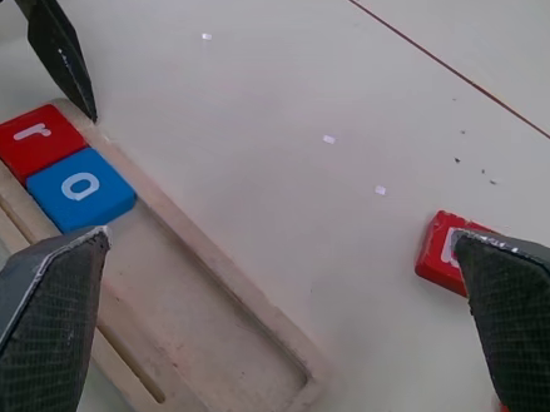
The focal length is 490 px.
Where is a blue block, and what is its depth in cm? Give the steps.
Location: (82, 193)
Opposite edges: (45, 212), (117, 172)
Size in the image = sqrt((117 - 45)^2 + (212 - 172)^2) = 82 px
True size ≈ 3.2 cm
Distance = focal length * true size / size in the image = 490 * 3.2 / 82 = 19.1 cm
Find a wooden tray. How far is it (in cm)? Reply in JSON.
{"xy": [214, 368], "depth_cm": 16.3}
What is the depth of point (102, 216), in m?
0.19
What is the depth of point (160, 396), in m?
0.16
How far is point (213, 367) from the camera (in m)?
0.16
